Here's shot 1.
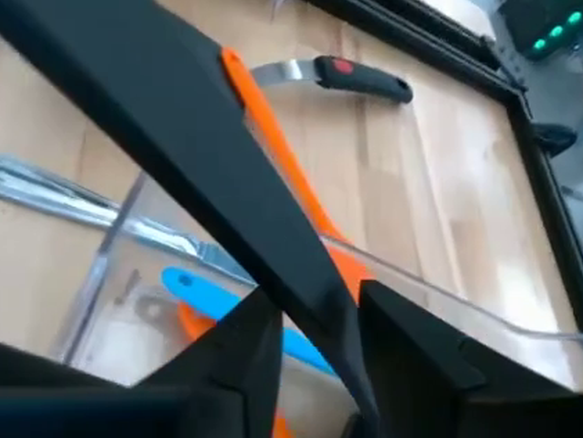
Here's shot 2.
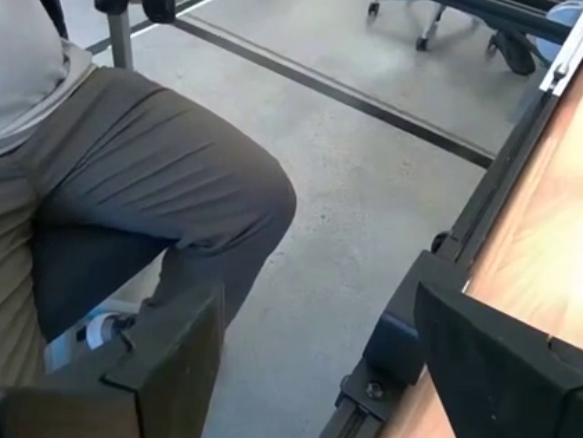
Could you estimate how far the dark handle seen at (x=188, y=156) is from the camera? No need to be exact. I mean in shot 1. 6 cm.
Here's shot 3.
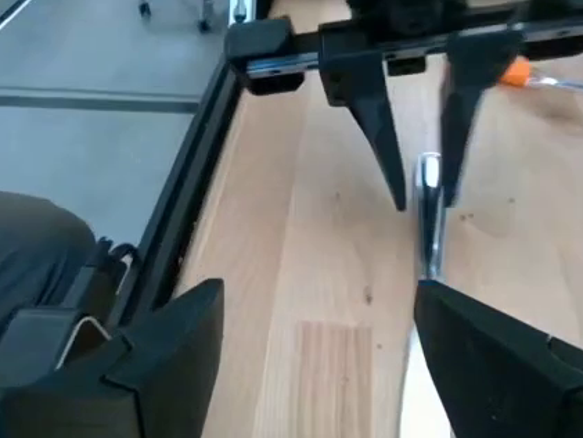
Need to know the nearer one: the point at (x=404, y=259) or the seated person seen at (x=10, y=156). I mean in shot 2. The seated person seen at (x=10, y=156).
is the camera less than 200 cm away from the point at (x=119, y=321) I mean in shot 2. Yes.
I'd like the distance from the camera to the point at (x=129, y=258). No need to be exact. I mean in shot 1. 22 cm.
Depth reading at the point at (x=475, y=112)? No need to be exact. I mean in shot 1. 49 cm.
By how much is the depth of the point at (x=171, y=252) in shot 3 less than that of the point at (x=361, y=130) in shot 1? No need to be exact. 13 cm.
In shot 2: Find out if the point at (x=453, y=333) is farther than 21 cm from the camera No.
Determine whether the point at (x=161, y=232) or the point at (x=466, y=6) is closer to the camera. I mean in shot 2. The point at (x=466, y=6).
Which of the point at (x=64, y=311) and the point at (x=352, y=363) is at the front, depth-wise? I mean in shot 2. The point at (x=64, y=311).
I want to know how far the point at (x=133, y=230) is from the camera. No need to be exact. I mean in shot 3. 134 cm.
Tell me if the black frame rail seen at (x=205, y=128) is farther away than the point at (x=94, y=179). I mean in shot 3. No.
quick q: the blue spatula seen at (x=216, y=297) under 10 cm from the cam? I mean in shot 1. No.
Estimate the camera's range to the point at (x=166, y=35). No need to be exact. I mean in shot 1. 6 cm.
